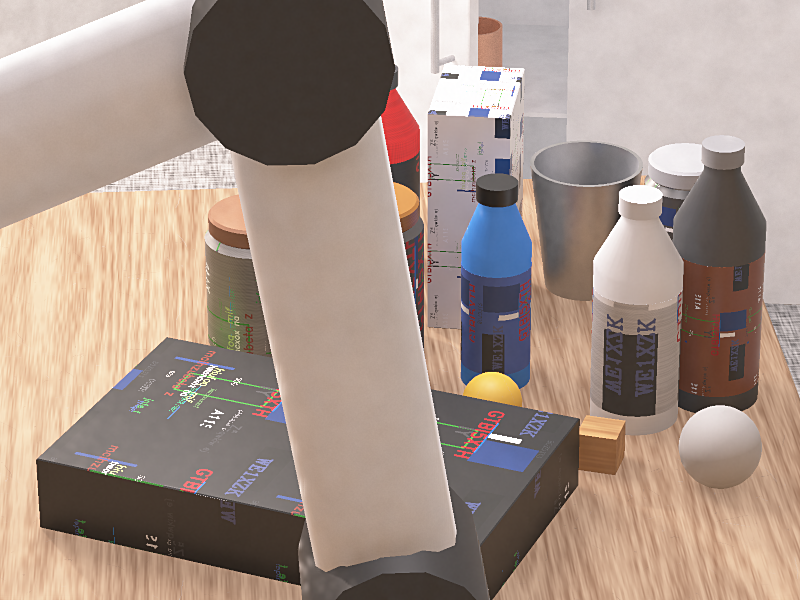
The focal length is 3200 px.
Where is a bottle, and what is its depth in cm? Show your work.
Position in the image: (637, 318)
Edge pixels: (633, 434), (640, 185)
Size in the image = sqrt((640 - 633)**2 + (434 - 185)**2) = 249 px
Actual size ~ 17.9 cm
Distance from the camera = focal length * actual size / size in the image = 3200 * 17.9 / 249 = 230.0 cm
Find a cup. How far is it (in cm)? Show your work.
Position in the image: (578, 208)
Edge pixels: (586, 141), (586, 300)
Size in the image = 300 - 141 = 159 px
Actual size ~ 12.4 cm
Distance from the camera = focal length * actual size / size in the image = 3200 * 12.4 / 159 = 249.6 cm
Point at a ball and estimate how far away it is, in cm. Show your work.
Position in the image: (720, 447)
Edge pixels: (691, 418), (749, 476)
Size in the image = sqrt((749 - 691)**2 + (476 - 418)**2) = 82 px
Actual size ~ 5.6 cm
Distance from the camera = focal length * actual size / size in the image = 3200 * 5.6 / 82 = 218.5 cm
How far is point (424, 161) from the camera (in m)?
3.98
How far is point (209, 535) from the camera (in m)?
2.09
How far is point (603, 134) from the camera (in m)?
4.15
